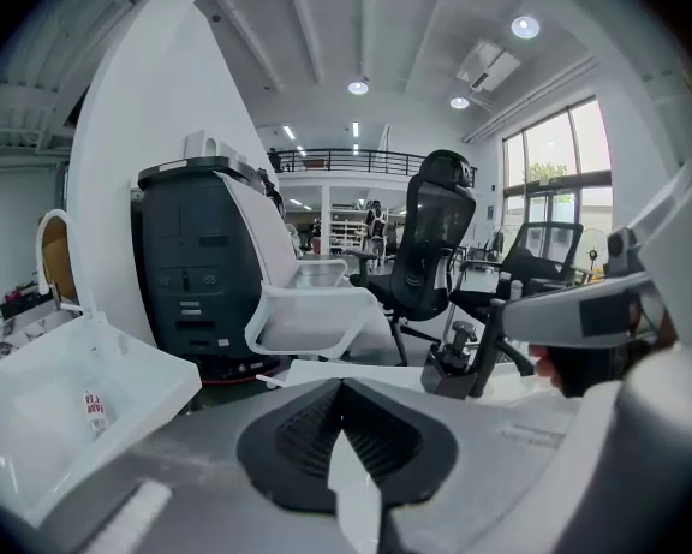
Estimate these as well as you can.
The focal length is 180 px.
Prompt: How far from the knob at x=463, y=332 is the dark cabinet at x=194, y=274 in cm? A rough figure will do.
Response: Going straight from the dark cabinet at x=194, y=274 to the knob at x=463, y=332 covers 86cm.

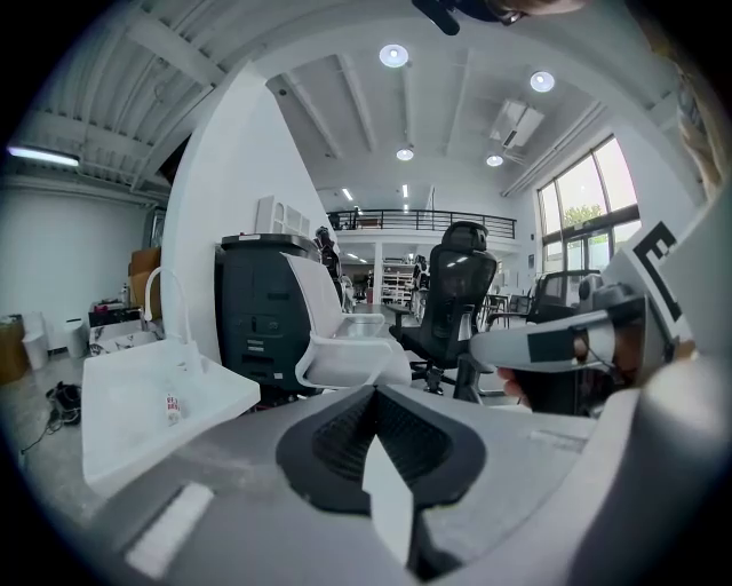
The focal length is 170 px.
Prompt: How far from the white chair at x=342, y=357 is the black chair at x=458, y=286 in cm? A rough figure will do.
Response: Going straight from the black chair at x=458, y=286 to the white chair at x=342, y=357 covers 69cm.

